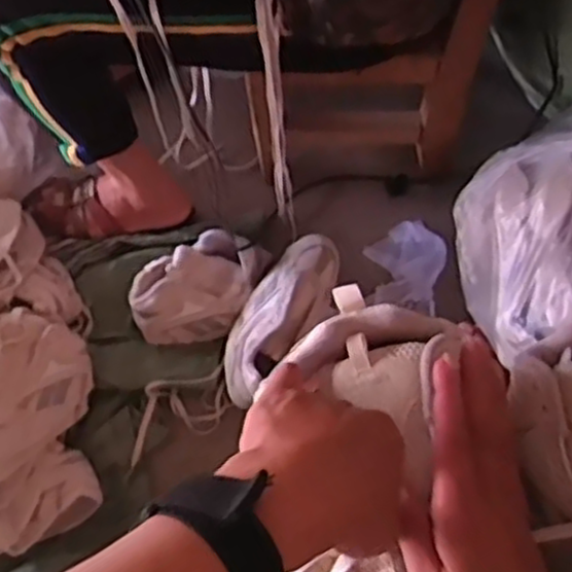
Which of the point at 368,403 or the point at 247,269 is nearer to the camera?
the point at 368,403

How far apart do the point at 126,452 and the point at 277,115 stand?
458 mm

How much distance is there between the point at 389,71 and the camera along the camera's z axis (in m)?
1.010

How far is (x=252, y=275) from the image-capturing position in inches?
41.57

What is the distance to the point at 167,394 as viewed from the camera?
100.8cm

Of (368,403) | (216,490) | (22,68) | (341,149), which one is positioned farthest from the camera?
(341,149)

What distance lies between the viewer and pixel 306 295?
3.259 ft

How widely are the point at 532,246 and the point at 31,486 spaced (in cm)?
62.5

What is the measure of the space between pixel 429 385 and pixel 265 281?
60.5cm

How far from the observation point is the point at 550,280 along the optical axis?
794 millimetres

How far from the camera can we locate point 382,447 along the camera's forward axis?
0.390 m

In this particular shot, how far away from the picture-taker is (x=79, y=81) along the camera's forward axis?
3.496 feet

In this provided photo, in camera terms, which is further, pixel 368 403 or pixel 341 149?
pixel 341 149

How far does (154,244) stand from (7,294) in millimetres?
218

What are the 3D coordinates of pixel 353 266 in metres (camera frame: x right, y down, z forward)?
(0.098, -0.027, 1.108)

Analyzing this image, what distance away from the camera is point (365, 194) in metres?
1.138

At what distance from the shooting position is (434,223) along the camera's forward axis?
44.65 inches

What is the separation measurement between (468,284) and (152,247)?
440 mm

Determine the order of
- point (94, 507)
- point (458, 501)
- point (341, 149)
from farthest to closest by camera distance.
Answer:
1. point (341, 149)
2. point (94, 507)
3. point (458, 501)

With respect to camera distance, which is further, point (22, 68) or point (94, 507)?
point (94, 507)

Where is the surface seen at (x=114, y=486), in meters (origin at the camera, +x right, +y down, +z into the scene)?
(-0.218, 0.254, 0.954)

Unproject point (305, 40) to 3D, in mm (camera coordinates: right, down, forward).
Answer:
(19, -248, 785)
